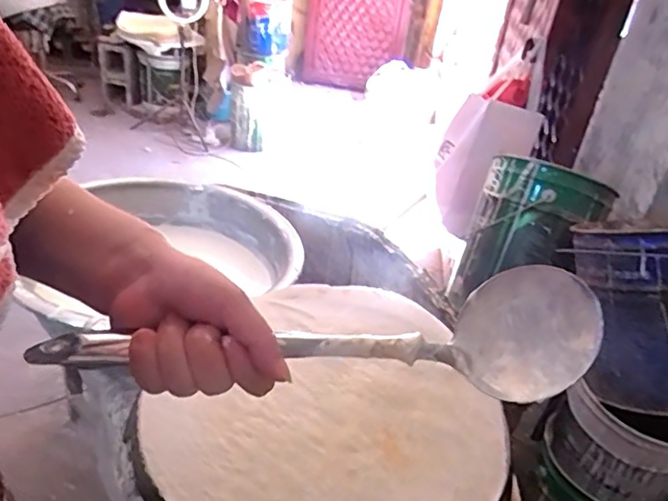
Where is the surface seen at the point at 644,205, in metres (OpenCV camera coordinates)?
(0.723, -0.105, 1.332)

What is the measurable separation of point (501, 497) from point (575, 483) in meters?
0.820

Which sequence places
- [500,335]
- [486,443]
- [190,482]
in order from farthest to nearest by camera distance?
1. [486,443]
2. [190,482]
3. [500,335]

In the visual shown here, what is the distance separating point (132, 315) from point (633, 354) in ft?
3.252

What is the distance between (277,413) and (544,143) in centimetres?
163.8

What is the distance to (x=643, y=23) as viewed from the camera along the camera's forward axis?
1.486m

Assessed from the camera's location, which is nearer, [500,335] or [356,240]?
[500,335]

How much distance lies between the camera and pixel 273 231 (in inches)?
46.07

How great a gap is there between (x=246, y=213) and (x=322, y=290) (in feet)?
1.563

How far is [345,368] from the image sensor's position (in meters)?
0.652

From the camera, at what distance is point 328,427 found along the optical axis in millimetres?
578

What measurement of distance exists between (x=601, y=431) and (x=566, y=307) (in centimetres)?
89.6

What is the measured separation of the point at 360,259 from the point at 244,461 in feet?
2.776

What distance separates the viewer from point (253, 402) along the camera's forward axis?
593 millimetres

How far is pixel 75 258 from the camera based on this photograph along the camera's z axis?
351mm

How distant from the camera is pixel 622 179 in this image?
55.40 inches

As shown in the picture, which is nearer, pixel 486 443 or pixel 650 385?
pixel 486 443

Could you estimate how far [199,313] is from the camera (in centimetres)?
32.6

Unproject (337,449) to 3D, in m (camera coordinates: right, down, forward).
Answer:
(0.003, 0.194, 0.561)

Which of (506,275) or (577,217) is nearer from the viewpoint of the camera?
(506,275)

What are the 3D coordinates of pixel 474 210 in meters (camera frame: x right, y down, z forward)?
(0.347, -0.099, 1.419)

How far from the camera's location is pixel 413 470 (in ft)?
1.812

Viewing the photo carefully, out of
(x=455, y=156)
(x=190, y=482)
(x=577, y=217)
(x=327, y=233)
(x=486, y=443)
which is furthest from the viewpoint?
(x=455, y=156)
